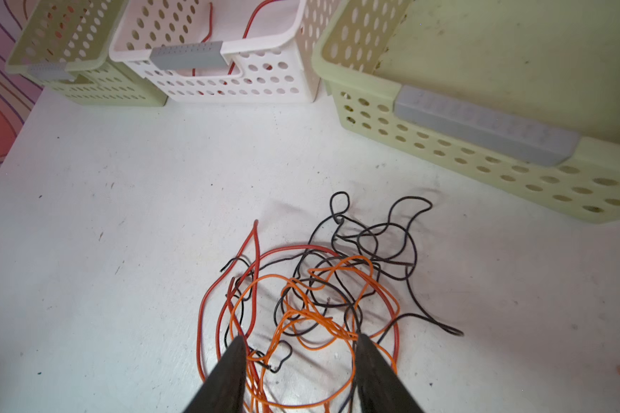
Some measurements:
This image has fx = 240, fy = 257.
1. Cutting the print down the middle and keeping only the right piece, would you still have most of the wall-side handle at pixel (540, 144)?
yes
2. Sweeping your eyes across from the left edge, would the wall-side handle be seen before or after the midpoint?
after
